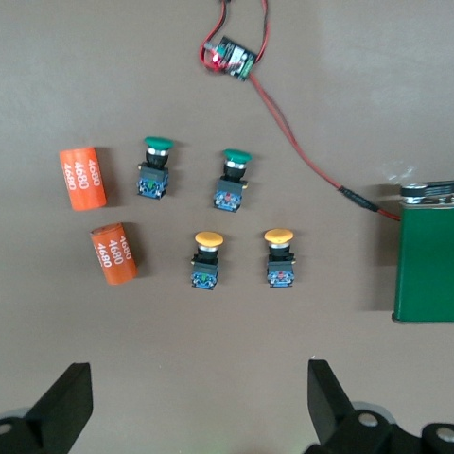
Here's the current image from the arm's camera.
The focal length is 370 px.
If the items were listed from top to bottom as they appear in the image, would the green-capped button at 162,144 come after the yellow-capped button at 277,235? no
Starting at the orange cylinder at 80,163 and applying the offset to the green-capped button at 162,144 twice, on which side of the green-capped button at 162,144 do you land, left or right? right
To get the orange cylinder at 80,163 farther from the gripper, should someone slide it left or right in the camera image? left
To wedge a folded napkin into the gap between the yellow-capped button at 277,235 and the green-capped button at 162,144, which side of the green-capped button at 162,144 should it go against, from the camera's view: right or left? right
From the camera's view, which way should the gripper move to get away from the yellow-capped button at 277,235: left or right? left
